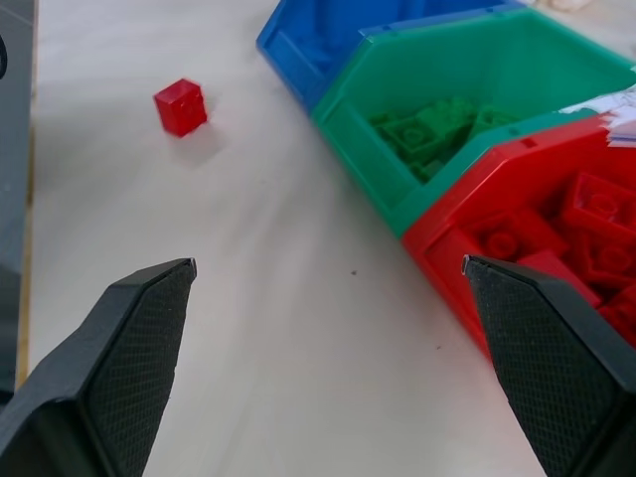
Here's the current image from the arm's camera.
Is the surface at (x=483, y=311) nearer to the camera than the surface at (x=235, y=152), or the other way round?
The surface at (x=483, y=311), it seems.
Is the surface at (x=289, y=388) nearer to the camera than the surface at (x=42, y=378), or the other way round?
The surface at (x=42, y=378), it seems.
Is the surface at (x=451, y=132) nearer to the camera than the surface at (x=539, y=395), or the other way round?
The surface at (x=539, y=395), it seems.
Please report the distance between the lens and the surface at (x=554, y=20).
That's 27.4 cm.
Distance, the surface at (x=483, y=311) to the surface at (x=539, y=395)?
They're about 2.5 cm apart.
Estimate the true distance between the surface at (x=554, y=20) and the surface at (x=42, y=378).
34.8 cm or so.
